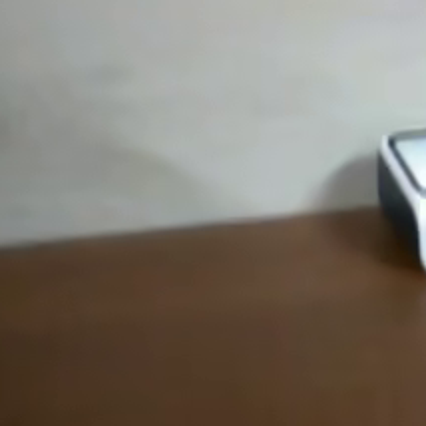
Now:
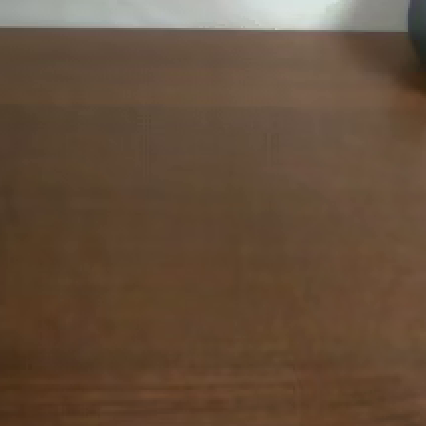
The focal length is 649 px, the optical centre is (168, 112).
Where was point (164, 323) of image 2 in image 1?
out of view
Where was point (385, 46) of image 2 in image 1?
[361, 224]
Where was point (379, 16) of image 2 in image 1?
[351, 194]
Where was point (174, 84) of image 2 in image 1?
[172, 289]
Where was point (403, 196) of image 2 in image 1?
[396, 385]
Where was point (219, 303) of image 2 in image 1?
out of view
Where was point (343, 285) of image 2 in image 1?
out of view
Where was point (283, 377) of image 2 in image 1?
out of view
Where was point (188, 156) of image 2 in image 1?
[191, 366]
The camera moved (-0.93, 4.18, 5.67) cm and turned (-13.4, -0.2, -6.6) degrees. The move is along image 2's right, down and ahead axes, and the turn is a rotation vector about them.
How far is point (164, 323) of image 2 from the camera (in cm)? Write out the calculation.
Same point in image 1: out of view, so can't triangulate
Depth by eye ≈ 31.5 cm
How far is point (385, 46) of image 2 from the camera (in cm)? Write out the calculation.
Same point in image 1: (361, 224)
Lens distortion: small
Without the rotation = (361, 224) rotated by (13.4, 0.2, 6.6) degrees = (355, 93)
Disparity in y = 93 - 46 = 47 px
Pixels from centre = 93 - 112 = -19 px
Depth = (focal length * move down - pixels from centre * move ahead) / disparity = (649 * 4.18 - (-19) * 5.67) / 47 = (2712.82 - (-107.73)) / 47 = 2820.55 / 47 = 60.0 cm
